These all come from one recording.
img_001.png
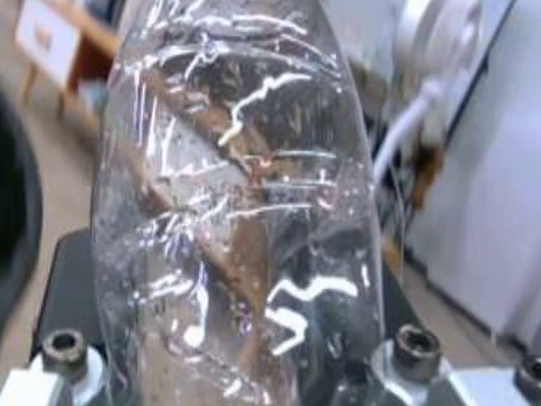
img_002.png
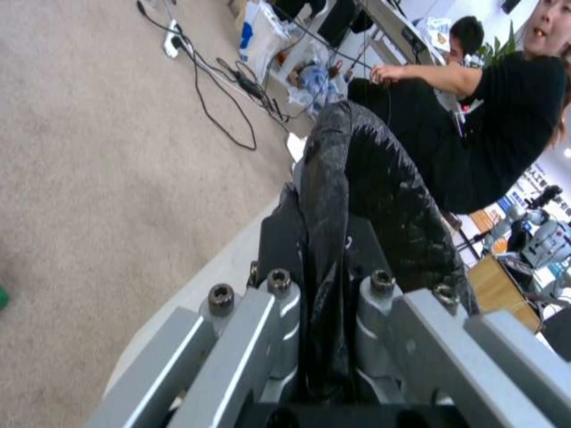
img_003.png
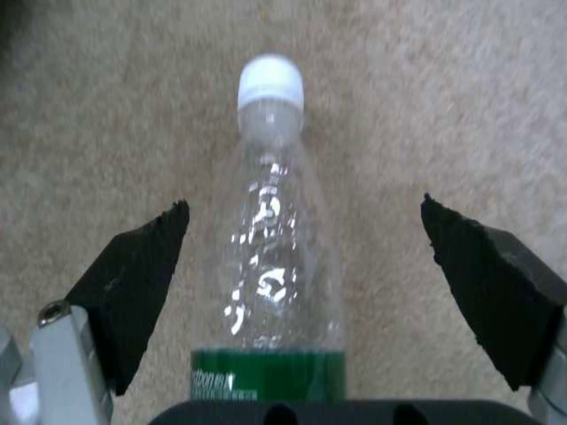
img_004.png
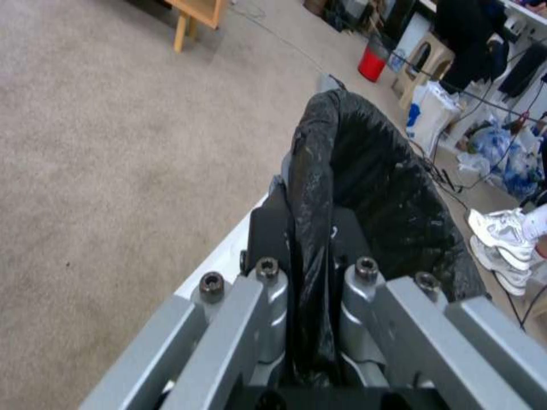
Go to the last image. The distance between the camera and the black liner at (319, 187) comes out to 0.11m.
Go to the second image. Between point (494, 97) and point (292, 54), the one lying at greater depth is point (292, 54).
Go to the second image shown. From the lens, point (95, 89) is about 0.76m away.
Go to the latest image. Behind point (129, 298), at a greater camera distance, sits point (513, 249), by 0.49m.
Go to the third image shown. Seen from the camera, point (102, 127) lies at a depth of 0.15m.
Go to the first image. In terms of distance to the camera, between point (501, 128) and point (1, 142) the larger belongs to point (501, 128).
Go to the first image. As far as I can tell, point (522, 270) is 3.95m from the camera.
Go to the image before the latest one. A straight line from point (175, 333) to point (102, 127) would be 0.09m long.
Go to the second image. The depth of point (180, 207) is 0.76m.
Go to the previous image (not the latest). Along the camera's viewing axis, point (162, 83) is 0.16m out.
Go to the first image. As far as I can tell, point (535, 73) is 4.28m from the camera.
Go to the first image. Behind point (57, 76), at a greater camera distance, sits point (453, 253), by 2.07m.
